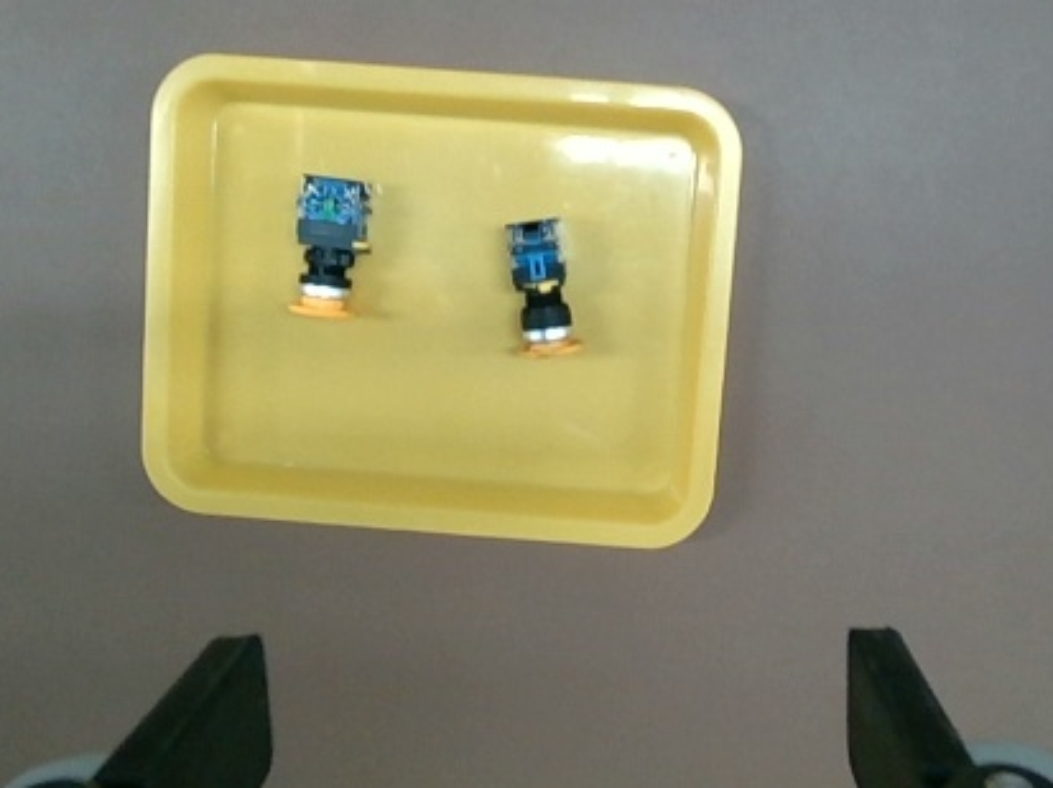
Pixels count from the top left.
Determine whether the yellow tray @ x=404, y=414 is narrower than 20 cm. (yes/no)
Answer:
No
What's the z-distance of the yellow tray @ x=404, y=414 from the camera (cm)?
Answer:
About 59.3 cm
